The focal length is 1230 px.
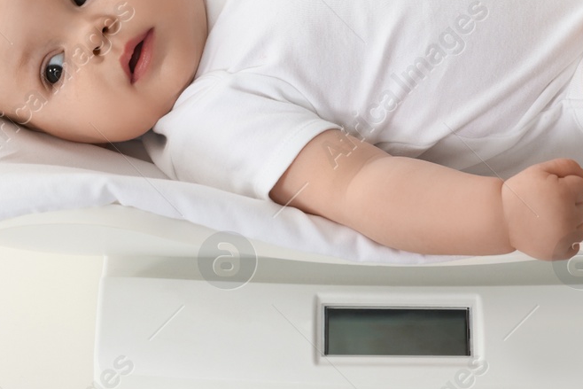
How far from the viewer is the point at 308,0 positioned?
3.34 ft

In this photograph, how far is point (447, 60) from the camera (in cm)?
99

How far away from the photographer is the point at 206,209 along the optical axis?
830 millimetres

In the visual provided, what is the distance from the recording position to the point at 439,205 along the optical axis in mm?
846

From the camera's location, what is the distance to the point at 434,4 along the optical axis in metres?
0.99

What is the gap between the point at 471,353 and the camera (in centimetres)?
84

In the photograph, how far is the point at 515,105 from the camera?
0.99 meters

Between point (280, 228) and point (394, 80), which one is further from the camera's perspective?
point (394, 80)

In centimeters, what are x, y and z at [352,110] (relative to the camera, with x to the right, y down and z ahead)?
(5, -7, 101)

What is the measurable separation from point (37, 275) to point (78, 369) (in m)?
0.10

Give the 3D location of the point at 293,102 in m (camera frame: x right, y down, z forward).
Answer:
(0.00, -0.07, 1.00)

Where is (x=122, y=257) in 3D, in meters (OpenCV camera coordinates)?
(-0.12, 0.04, 0.88)

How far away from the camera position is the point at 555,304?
843mm

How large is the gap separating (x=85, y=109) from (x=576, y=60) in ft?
1.31

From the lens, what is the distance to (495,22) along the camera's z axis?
99 cm

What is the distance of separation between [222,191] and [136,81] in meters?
0.21

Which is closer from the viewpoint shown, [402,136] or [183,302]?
[183,302]

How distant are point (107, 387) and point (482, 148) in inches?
13.9

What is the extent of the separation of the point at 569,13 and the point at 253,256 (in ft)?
1.12

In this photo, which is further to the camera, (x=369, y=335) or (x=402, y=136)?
(x=402, y=136)

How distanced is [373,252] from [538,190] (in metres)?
0.13
